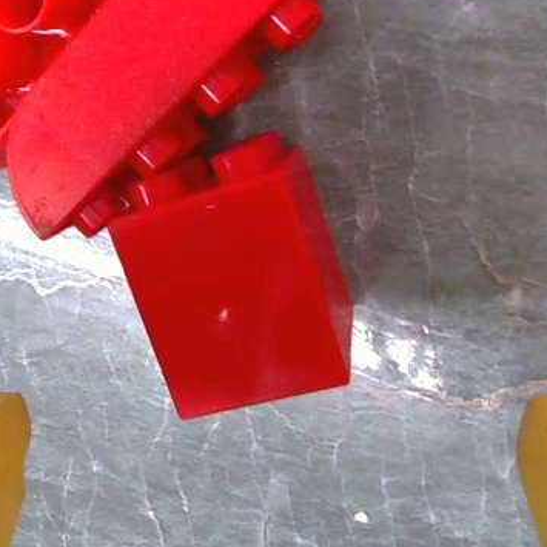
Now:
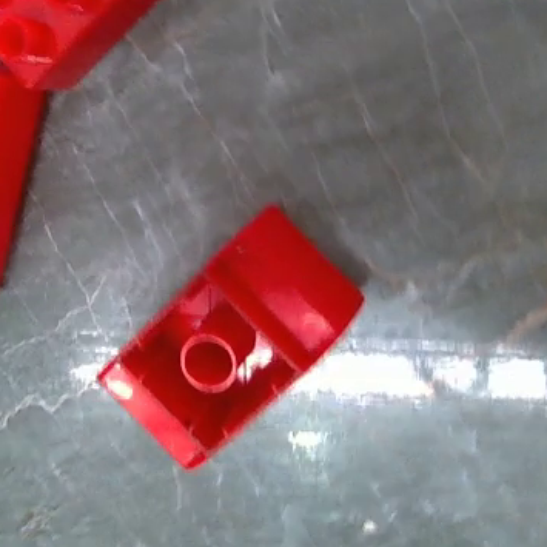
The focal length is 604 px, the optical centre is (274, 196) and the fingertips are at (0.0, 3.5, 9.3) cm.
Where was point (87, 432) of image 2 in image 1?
[78, 329]
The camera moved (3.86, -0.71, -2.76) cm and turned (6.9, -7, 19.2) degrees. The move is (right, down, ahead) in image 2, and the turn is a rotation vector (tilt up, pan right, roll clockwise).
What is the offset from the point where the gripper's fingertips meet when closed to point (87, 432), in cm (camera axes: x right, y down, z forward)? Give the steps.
Match in image 1: (78, 329)
Lens distortion: small
Without the rotation = (78, 329) rotated by (-6.9, 7, -19.2) degrees = (216, 448)
Parallax in x = 216 − 87 = 129 px
Pixels from centre = 216 − 274 = -58 px
Depth = (focal length × move right − pixels from centre × move ahead) ÷ parallax = (604 × 3.86 − (-58) × (-2.76)) ÷ 129 = (2331.44 − 160.08) ÷ 129 = 2171.36 ÷ 129 = 16.8 cm
Right of the camera = (x − centre x) × depth ÷ focal length = (87 − 274) × 16.8 ÷ 604 = -5.2 cm
Down from the camera = (y − centre y) × depth ÷ focal length = (432 − 196) × 16.8 ÷ 604 = 6.6 cm
Offset = (right, down, depth) − fingertips = (-5.2, 6.6, 16.8) − (0.0, 3.5, 9.3) = (-5.2, 3.1, 7.5) cm
Is that point where the fingertips would close? no
